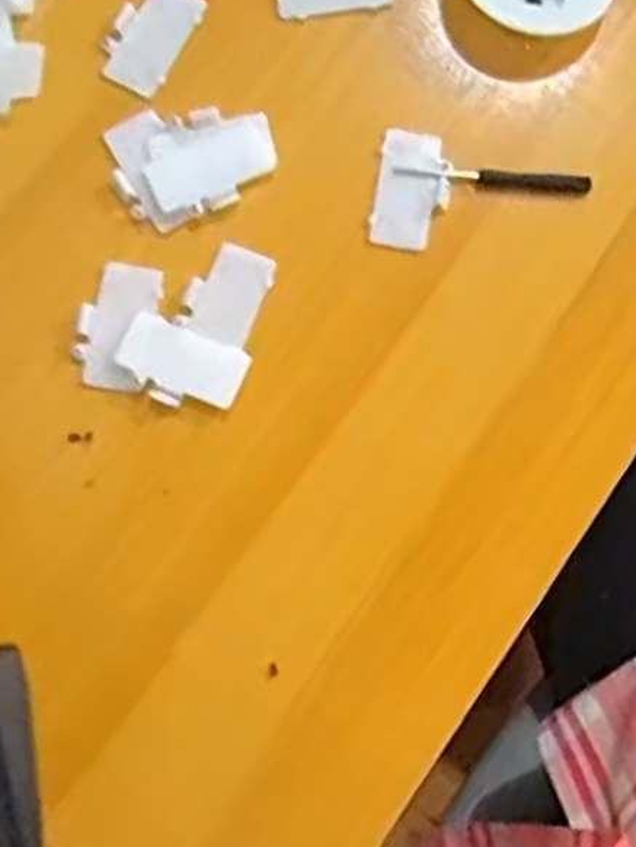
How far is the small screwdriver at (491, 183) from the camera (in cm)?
42.1
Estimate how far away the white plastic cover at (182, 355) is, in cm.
39.7
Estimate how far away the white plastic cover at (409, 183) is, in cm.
41.6
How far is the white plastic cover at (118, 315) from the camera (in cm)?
39.9
